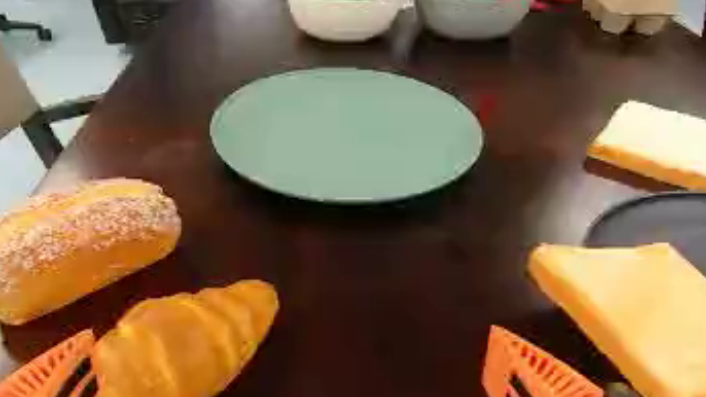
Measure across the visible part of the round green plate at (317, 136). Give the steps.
Physical size ≈ 25.0 cm
Opposite edges: (210, 136), (482, 136)
Size in the image = 482 - 210 = 272 px
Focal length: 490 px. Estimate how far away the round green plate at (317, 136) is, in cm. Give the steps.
Depth = focal length · physical size / size in the image = 490 · 25.0 / 272 = 45.0 cm
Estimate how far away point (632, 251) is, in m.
0.31
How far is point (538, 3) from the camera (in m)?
0.80
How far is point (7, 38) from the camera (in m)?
2.76
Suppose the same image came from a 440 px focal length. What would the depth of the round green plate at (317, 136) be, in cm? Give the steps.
Depth = focal length · physical size / size in the image = 440 · 25.0 / 272 = 40.4 cm
